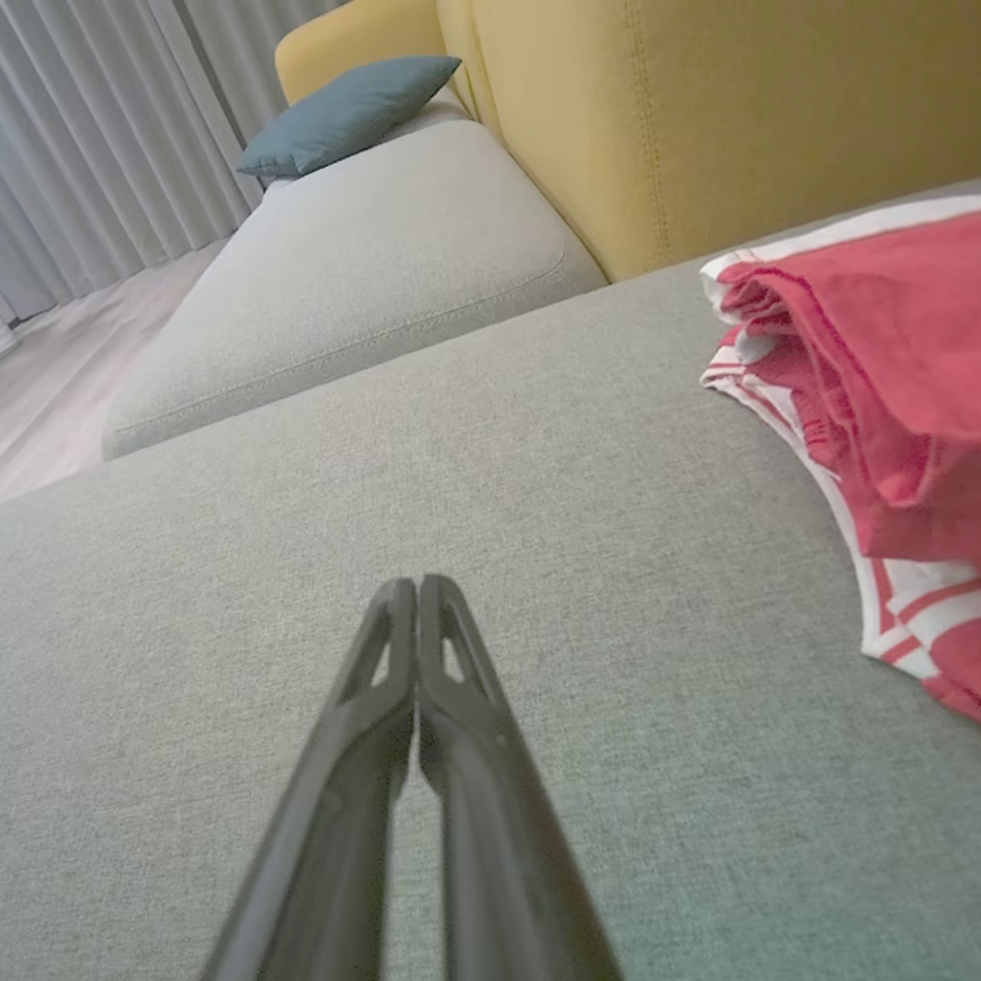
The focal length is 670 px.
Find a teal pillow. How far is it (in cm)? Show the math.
Location: (338, 120)
Edge pixels: (250, 173), (444, 57)
Size in pixels = √((444 - 250)² + (173 - 57)²) = 226 px
True size ≈ 54.8 cm
Depth = focal length × true size / size in pixels = 670 × 54.8 / 226 = 162.5 cm
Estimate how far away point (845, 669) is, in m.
0.182
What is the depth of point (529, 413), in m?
0.324
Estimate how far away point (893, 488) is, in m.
0.149
